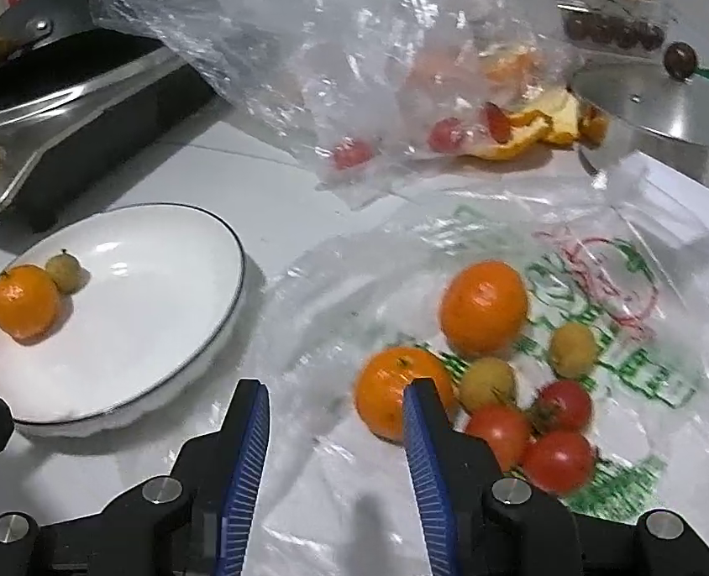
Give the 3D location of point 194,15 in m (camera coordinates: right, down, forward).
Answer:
(-0.152, -0.258, 0.427)

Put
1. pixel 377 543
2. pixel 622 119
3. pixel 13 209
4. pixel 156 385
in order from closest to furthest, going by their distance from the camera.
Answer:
1. pixel 377 543
2. pixel 156 385
3. pixel 622 119
4. pixel 13 209

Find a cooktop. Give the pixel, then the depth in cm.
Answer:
(73, 128), 33.4 cm

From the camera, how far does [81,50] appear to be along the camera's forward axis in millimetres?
436

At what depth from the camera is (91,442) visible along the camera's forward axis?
221 millimetres

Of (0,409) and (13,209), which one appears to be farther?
(13,209)

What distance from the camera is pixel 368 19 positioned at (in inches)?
13.52

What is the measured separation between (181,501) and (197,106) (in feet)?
1.706

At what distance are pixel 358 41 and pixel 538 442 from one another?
295mm

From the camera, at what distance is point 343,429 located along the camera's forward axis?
22.4cm

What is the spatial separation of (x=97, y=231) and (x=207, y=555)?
0.992ft

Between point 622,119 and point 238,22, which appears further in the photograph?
point 238,22

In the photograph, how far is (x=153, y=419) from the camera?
230mm

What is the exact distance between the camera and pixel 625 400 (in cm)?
21.5

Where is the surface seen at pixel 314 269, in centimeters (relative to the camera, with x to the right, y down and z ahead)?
(-1.8, -0.9, 24.0)

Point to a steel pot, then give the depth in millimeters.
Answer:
[676,128], 295 millimeters

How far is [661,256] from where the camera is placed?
0.221 meters

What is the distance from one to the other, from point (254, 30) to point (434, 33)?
0.445 feet

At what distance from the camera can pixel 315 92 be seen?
1.188 ft
